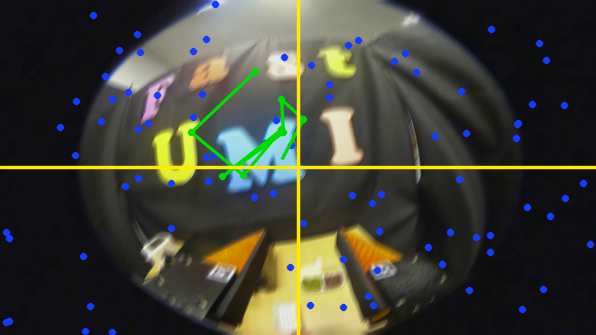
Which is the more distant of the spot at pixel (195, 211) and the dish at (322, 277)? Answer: the spot at pixel (195, 211)
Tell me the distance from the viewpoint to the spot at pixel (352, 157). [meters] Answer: 0.620 m
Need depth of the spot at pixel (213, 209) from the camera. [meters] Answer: 0.564 m
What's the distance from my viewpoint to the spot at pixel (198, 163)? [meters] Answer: 0.532 m
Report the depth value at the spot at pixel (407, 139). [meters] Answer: 0.579 m
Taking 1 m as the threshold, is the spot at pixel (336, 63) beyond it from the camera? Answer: no
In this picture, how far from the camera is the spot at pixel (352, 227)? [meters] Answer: 0.660 m
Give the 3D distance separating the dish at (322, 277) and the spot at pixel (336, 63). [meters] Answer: 1.085 m
